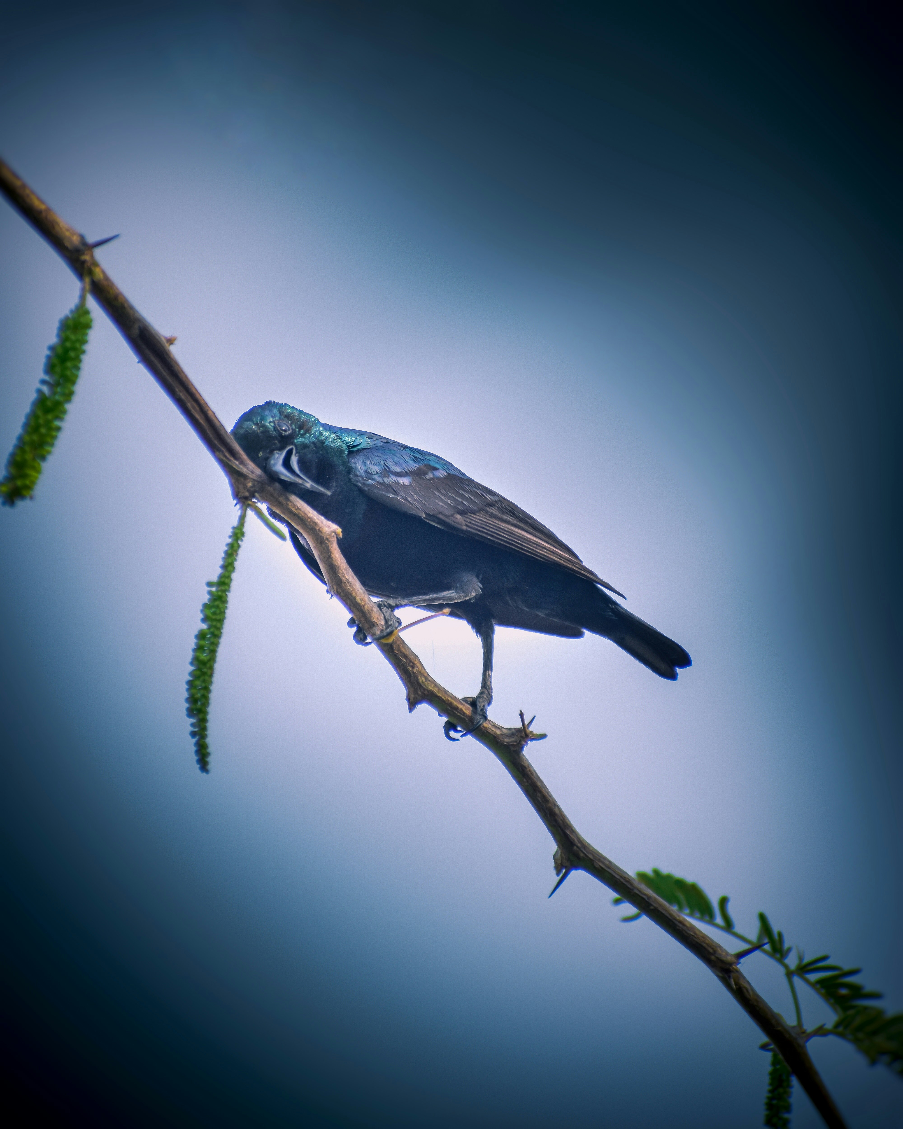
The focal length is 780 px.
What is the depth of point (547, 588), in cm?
13.6
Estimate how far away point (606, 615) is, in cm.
13.7
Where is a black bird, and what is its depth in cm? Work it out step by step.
Position in the image: (443, 542)
Edges: (236, 424), (676, 674)
Span in pixels = √((676 - 236)² + (674 - 424)²) = 506 px
True span ≈ 8.5 cm
Depth = focal length × true span / span in pixels = 780 × 8.5 / 506 = 13.1 cm
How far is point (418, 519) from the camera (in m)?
0.130
